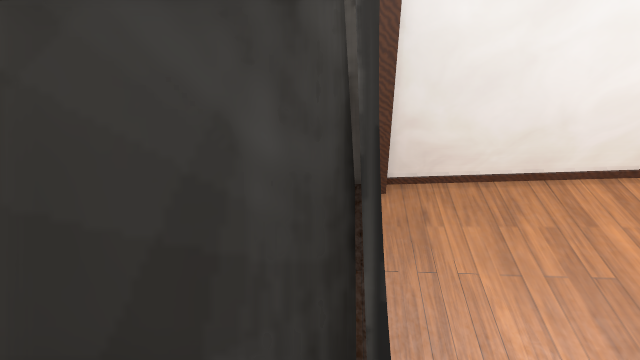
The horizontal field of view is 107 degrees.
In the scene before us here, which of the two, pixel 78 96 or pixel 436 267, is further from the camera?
pixel 436 267

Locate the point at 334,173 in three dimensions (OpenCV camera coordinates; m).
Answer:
(0.033, -0.015, 0.545)

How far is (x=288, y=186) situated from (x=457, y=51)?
1.662 metres

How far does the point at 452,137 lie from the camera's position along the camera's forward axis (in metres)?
1.849

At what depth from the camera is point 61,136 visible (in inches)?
1.89

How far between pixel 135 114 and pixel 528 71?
2020mm

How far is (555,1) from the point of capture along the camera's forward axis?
1211 millimetres

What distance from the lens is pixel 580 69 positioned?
142.5cm

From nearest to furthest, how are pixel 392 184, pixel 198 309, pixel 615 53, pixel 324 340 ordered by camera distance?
pixel 198 309, pixel 324 340, pixel 615 53, pixel 392 184

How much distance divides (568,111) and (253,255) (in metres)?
2.317

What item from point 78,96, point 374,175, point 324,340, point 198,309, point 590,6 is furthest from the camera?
point 590,6

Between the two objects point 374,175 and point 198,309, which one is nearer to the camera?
point 374,175

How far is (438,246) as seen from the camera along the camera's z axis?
179.3 centimetres

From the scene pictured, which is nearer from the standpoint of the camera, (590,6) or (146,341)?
(146,341)

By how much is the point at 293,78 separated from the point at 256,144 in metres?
0.112

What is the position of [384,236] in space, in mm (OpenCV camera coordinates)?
(512, 449, 1912)

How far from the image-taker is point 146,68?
6.8cm

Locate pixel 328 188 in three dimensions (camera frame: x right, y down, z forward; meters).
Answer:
(0.015, 0.015, 0.437)

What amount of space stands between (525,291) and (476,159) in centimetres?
98.8

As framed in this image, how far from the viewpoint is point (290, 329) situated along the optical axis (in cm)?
19.0

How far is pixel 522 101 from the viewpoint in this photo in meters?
1.596

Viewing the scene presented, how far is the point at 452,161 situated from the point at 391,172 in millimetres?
499

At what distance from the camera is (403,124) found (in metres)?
1.806
